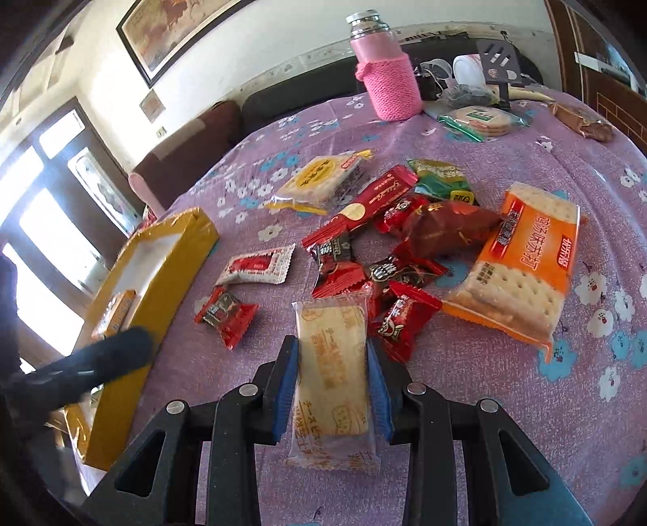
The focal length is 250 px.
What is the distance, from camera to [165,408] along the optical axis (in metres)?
0.061

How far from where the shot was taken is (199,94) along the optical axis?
4.700 feet

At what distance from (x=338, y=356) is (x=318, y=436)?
0.040m

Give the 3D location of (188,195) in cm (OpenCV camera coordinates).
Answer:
(-29.4, -17.3, 43.8)

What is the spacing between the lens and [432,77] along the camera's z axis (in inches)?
11.56

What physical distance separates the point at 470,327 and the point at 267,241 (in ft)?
0.611

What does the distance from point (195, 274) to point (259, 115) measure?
5.067 ft

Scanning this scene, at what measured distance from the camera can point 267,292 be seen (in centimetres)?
18.8

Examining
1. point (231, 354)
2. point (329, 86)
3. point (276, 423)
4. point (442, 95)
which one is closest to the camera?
point (276, 423)

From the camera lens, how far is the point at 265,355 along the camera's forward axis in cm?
15.2

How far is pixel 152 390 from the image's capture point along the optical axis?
0.547ft

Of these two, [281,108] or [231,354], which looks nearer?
[231,354]

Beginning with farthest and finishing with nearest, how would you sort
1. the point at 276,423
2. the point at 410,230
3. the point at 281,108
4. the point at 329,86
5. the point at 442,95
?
the point at 281,108, the point at 329,86, the point at 442,95, the point at 410,230, the point at 276,423

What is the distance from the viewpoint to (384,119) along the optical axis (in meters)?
0.325

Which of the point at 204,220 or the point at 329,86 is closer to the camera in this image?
the point at 204,220

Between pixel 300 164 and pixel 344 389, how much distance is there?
28.2 centimetres

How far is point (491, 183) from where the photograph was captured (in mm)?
165

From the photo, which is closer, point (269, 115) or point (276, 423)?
point (276, 423)

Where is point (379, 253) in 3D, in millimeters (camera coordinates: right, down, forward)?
(34, -17, 170)

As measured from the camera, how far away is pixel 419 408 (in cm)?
6.9

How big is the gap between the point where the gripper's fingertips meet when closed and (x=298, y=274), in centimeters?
7.4

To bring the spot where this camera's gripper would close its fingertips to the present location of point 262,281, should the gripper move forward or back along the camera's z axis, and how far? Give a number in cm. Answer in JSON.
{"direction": "forward", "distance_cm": 6.7}

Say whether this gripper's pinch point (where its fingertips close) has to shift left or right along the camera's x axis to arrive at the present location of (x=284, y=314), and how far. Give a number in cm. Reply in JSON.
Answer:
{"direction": "left", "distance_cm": 3.2}

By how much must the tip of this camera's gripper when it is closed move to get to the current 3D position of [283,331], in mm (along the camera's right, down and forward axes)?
(-31, -2, 29)

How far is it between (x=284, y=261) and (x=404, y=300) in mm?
108

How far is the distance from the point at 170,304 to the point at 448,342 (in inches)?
9.46

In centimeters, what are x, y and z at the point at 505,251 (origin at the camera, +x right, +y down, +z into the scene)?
(9.5, -1.5, 11.0)
